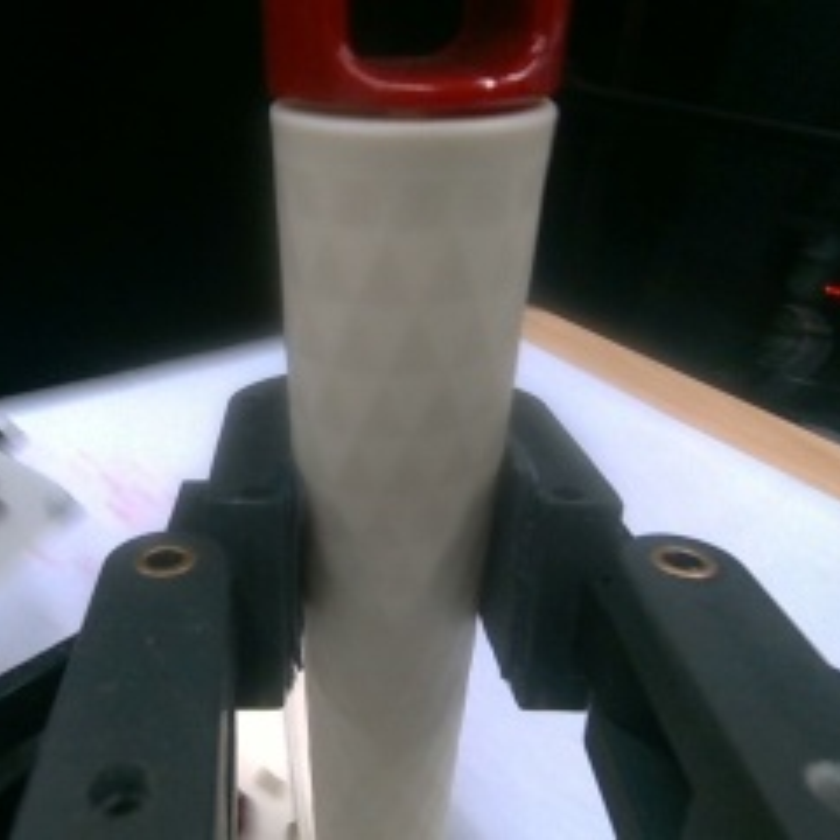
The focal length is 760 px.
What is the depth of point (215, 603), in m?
0.065
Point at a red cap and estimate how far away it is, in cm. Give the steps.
Pixel: (463, 89)
Edges: (267, 57), (561, 57)
Size in pixels = 561 - 267 = 294 px
Physical size: about 2.5 cm
Distance = focal length * physical size / size in pixels = 760 * 2.5 / 294 = 6.5 cm
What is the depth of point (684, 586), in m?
0.067
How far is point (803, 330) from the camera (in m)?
1.650
